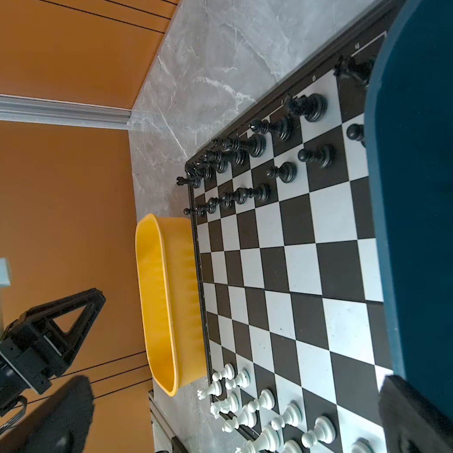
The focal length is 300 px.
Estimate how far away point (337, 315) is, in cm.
20.5
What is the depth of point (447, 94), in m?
0.135
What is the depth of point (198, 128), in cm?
42.9
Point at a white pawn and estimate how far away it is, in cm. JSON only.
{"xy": [324, 433], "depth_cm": 21.2}
